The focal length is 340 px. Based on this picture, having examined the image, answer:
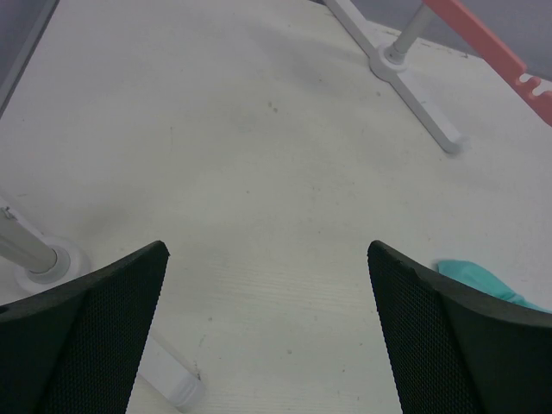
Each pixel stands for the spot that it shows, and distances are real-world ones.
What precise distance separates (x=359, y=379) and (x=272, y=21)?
0.522 metres

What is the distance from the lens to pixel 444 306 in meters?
0.084

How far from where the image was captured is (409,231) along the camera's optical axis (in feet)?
1.508

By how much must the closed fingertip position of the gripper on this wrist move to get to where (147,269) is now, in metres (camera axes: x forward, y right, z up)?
(-0.017, -0.044, 0.001)

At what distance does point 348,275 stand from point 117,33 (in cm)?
43.9

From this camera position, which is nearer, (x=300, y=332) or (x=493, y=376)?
(x=493, y=376)

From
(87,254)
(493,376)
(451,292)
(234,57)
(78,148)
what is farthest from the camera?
(234,57)

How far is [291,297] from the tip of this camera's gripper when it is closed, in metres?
0.250

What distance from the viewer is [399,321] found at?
113 millimetres

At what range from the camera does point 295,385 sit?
13.94 inches

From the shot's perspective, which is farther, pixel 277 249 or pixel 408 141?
pixel 408 141

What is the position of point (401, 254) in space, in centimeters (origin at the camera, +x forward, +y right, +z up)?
(12.9, 4.6, -1.7)

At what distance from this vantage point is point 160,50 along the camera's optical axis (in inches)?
17.90

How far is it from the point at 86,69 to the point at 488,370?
49.7 cm

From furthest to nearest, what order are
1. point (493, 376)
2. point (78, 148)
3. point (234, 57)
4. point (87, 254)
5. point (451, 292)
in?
point (234, 57) > point (78, 148) > point (87, 254) > point (451, 292) > point (493, 376)

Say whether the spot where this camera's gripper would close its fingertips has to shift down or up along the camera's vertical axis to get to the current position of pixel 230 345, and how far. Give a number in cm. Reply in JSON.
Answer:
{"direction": "down", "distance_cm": 11.8}

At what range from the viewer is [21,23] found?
41.6 cm

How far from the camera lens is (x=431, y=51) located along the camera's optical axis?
2.000ft

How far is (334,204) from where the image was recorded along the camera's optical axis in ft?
1.451

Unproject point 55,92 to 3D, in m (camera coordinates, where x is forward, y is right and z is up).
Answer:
(0.396, -0.269, 0.139)

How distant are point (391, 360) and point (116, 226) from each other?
0.327 metres

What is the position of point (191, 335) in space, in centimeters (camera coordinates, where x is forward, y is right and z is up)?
(34.5, -9.2, -13.0)

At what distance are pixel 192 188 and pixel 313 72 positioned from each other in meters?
0.268

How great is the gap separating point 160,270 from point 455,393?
0.117 meters

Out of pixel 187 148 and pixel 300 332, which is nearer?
pixel 300 332

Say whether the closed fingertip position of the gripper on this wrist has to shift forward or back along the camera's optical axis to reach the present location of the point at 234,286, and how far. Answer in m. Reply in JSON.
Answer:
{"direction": "forward", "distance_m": 0.225}

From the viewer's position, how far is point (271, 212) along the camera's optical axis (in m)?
0.416
